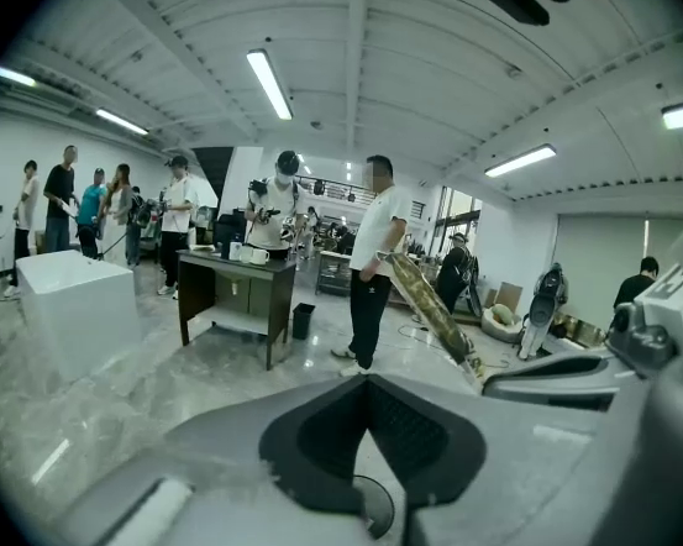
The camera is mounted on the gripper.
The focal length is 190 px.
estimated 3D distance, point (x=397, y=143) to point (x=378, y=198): 235.5 centimeters
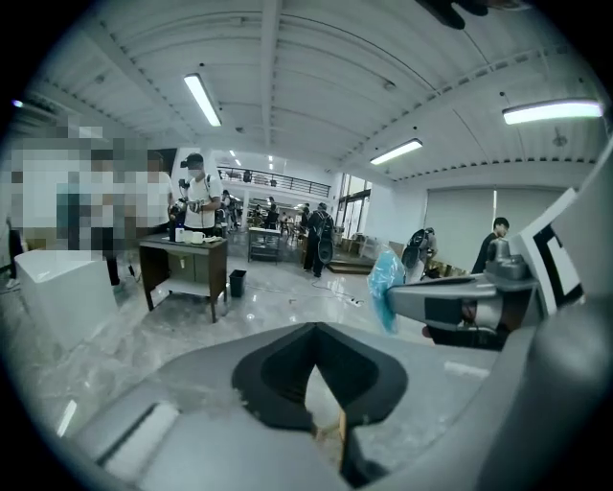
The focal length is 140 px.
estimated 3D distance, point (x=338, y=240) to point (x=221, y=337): 516.6 centimeters
